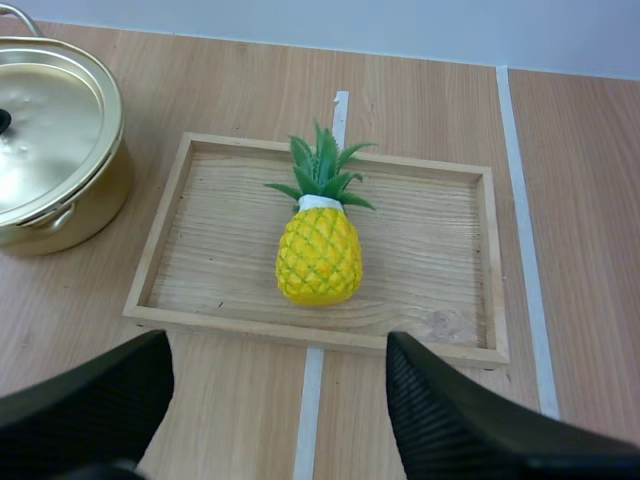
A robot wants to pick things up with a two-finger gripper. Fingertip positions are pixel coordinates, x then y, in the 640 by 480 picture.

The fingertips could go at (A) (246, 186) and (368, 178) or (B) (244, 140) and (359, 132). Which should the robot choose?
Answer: A

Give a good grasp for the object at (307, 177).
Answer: [[271, 225], [387, 212]]

